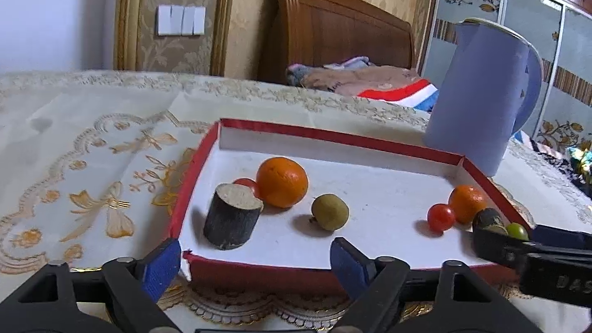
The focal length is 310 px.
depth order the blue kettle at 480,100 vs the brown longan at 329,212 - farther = the blue kettle
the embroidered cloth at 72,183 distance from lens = 10 inches
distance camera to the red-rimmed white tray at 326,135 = 13 inches
